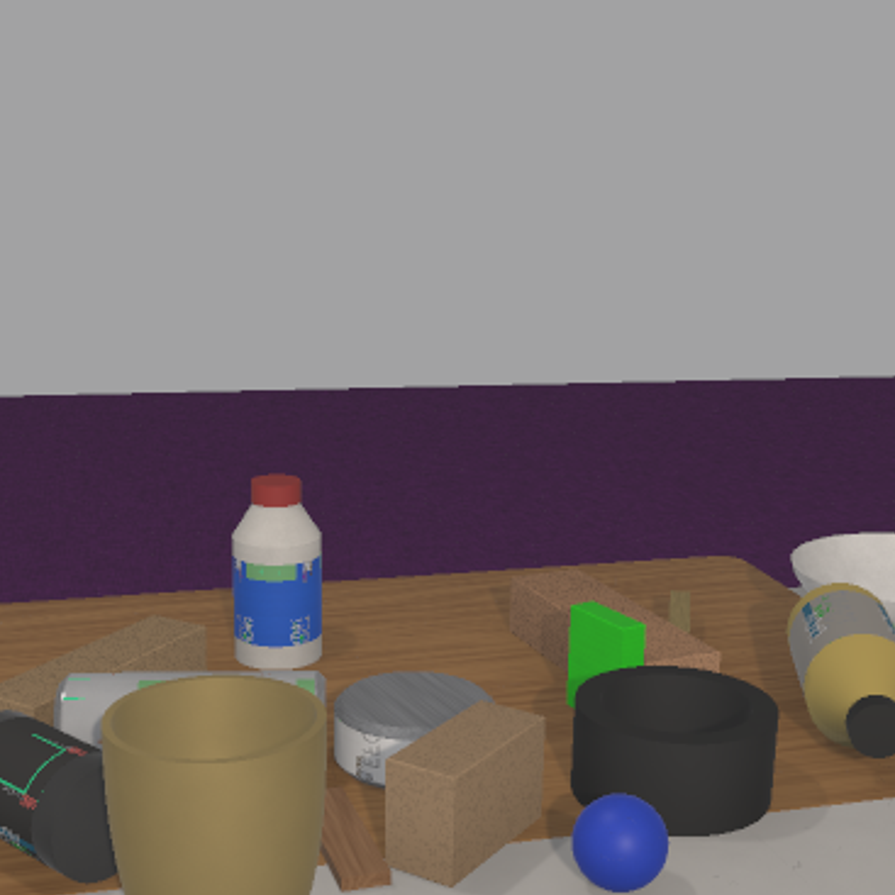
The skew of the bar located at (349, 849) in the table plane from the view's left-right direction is 72 deg.
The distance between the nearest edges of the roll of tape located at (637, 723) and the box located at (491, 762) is 25 millimeters.
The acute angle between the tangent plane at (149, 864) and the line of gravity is 6 deg.
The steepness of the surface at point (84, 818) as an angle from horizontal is 90 deg.
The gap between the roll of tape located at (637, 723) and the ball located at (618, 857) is 32 millimeters.
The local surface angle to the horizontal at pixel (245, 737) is 88 deg.
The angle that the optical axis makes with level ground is 13 deg.
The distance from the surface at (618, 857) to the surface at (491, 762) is 72 millimeters.
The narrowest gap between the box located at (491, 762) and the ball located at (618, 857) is 38 millimeters.
